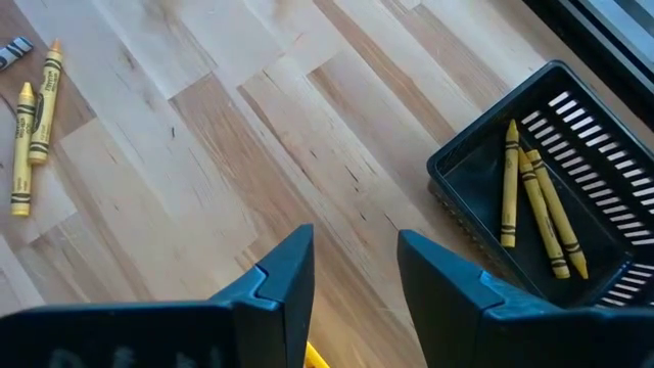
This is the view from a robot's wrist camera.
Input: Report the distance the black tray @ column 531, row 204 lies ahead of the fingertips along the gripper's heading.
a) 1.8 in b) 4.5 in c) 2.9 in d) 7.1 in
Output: b
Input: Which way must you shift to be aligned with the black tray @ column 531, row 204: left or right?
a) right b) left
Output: a
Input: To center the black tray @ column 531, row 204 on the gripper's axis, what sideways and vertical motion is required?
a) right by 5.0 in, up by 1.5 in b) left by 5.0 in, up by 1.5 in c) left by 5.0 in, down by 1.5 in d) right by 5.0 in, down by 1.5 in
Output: d
